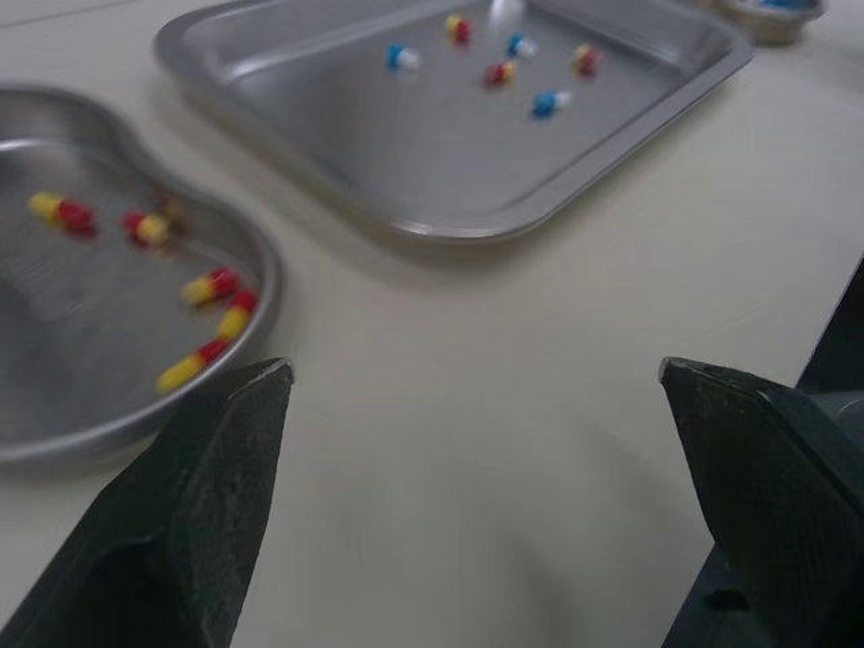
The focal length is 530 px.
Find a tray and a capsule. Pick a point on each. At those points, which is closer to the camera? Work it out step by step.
Tray: pixel (442, 155), depth ≈ 24.6 cm
Capsule: pixel (218, 284), depth ≈ 17.2 cm
Comparison: 17.2 < 24.6
Answer: capsule
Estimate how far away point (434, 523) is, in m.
0.139
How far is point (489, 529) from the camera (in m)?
0.141
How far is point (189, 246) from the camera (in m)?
0.188
